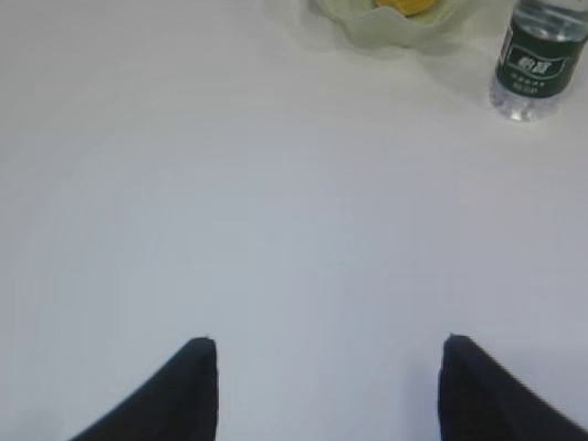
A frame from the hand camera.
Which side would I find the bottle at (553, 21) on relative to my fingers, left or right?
Confirmed: right.
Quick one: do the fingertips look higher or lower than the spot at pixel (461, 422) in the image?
In the image, the fingertips appear higher than the spot at pixel (461, 422).
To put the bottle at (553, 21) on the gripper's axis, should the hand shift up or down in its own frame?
Move the gripper up.
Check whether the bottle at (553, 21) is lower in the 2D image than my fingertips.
No.
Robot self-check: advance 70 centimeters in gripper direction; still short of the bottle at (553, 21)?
No
